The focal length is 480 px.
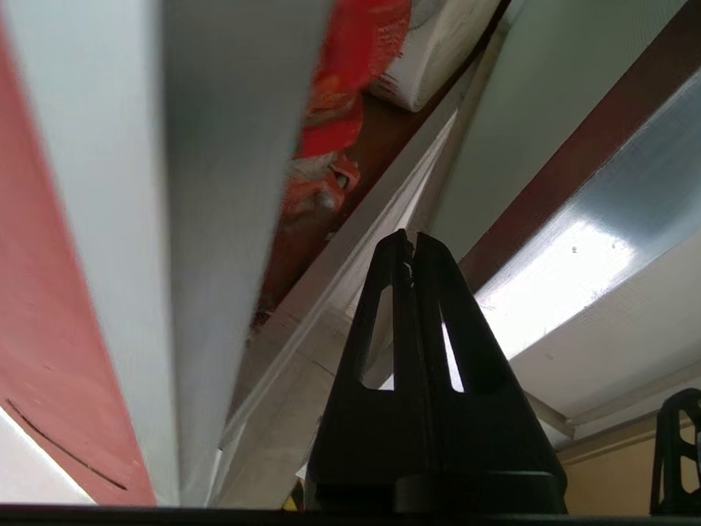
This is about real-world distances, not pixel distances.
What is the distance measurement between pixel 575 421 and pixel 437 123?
1045mm

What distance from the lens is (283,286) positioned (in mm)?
381

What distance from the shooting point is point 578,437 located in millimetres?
1188

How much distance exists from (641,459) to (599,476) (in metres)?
0.120

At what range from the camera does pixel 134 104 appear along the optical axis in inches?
2.51

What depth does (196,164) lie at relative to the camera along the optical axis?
76 mm

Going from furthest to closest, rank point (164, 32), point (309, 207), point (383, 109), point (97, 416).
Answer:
point (383, 109)
point (309, 207)
point (97, 416)
point (164, 32)

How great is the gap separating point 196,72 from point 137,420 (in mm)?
150

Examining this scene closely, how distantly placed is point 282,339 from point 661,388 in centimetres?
101.6

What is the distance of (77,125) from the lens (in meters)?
0.069

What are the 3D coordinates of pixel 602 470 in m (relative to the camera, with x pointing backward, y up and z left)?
(-1.088, -0.490, -0.596)

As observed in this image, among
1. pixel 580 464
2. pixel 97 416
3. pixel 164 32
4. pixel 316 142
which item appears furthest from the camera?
pixel 580 464

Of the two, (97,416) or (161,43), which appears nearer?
(161,43)

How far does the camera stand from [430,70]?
432mm

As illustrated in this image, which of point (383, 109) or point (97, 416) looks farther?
point (383, 109)

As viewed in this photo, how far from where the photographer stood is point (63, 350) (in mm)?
155

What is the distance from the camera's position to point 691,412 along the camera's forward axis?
1.528ft

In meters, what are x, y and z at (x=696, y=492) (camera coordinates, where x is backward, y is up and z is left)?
(-0.426, -0.216, -0.325)

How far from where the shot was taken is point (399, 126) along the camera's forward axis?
1.619 ft

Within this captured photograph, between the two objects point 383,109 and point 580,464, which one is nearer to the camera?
point 383,109

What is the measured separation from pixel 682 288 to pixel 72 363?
0.979 meters

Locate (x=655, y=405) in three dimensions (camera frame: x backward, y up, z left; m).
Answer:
(-1.023, -0.319, -0.682)
